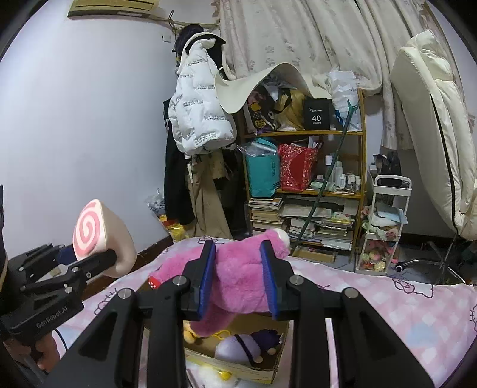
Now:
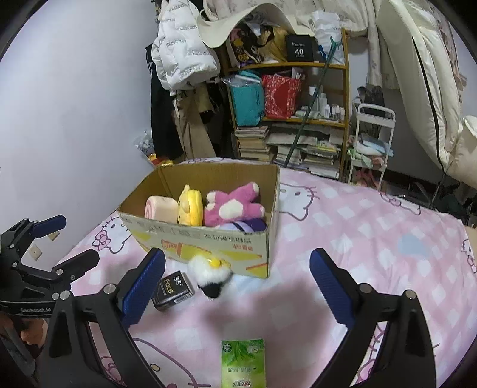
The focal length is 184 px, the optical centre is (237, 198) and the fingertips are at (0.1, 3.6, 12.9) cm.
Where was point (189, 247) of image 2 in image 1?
[199, 359]
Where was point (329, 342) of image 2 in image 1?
out of view
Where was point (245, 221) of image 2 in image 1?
[253, 334]
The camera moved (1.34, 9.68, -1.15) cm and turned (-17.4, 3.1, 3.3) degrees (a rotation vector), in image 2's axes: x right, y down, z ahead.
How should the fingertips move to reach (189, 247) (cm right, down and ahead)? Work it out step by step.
In image 1: (199, 359)
Lens distortion: too large to triangulate
Estimated depth ≈ 24.8 cm
Right of the camera ≈ -6.8 cm
Down from the camera ≈ 7.0 cm
Offset = (right, down, depth) − fingertips = (-6.8, 7.0, 24.8) − (0.1, 3.6, 12.9) = (-6.9, 3.4, 11.9) cm
Between the fingers? no
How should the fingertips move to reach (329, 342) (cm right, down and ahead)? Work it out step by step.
In image 1: out of view, so can't triangulate
Estimated depth ≈ 16.3 cm
Right of the camera ≈ 12.1 cm
Down from the camera ≈ 18.9 cm
Offset = (right, down, depth) − fingertips = (12.1, 18.9, 16.3) − (0.1, 3.6, 12.9) = (12.0, 15.3, 3.4) cm
Between the fingers? no
